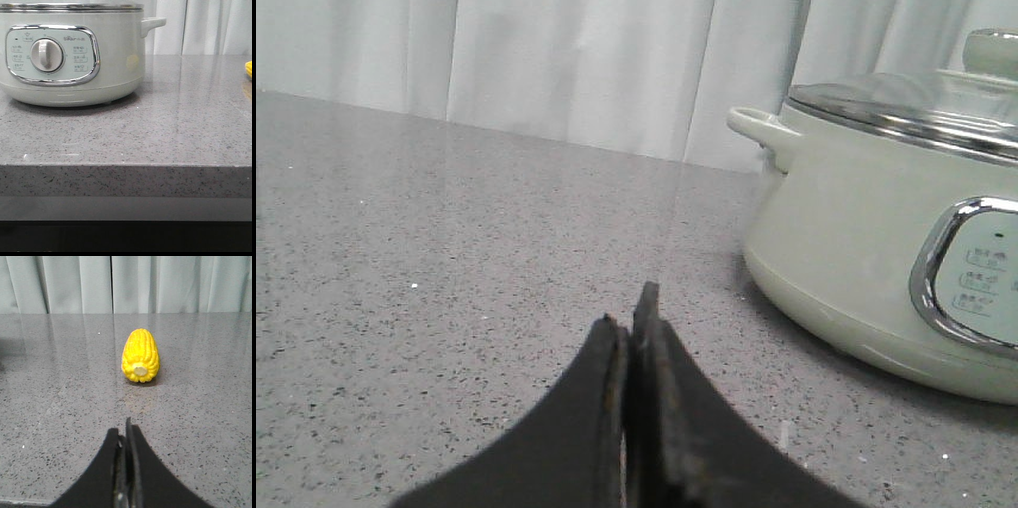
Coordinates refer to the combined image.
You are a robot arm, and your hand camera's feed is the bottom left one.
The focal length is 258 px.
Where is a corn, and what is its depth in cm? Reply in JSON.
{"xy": [140, 354], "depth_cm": 33.3}
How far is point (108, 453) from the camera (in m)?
0.089
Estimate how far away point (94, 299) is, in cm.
74.9
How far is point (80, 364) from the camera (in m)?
0.421
